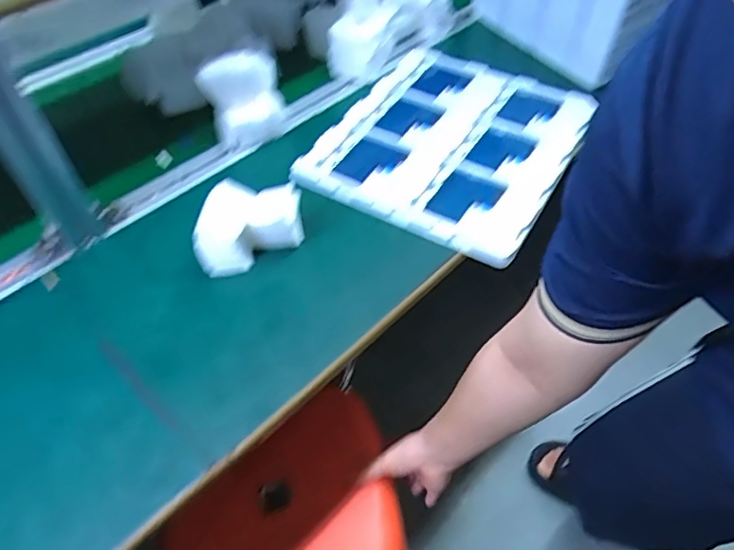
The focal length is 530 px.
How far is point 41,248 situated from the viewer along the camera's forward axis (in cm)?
56.3

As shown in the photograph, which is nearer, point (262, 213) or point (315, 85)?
point (262, 213)

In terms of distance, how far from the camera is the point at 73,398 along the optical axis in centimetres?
48.2

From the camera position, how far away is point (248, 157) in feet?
2.195

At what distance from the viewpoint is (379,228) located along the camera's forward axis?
590 millimetres

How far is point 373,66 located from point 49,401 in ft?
1.880

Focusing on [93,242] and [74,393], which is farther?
[93,242]

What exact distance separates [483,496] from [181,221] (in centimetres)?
81.3

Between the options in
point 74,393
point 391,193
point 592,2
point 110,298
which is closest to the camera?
point 74,393

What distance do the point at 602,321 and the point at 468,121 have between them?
16.13 inches

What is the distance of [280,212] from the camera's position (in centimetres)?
53.6

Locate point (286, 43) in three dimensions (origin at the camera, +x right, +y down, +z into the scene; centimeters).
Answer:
(-12.7, -36.6, 83.5)

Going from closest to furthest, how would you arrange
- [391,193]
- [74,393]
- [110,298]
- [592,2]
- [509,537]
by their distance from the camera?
1. [74,393]
2. [110,298]
3. [391,193]
4. [592,2]
5. [509,537]

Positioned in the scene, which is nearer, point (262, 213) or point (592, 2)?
point (262, 213)

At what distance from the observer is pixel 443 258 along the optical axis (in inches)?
22.11

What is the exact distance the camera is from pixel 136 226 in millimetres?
600

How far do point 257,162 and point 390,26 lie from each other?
29.0cm

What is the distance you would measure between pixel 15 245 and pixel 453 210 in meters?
0.485

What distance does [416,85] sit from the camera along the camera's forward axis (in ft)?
2.455

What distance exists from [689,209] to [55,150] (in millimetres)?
587

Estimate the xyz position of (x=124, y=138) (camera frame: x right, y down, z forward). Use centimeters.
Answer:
(-29.4, -16.5, 64.3)

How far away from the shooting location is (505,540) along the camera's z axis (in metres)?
1.022

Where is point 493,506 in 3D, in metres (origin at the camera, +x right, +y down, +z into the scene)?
(0.252, 0.462, 1.053)
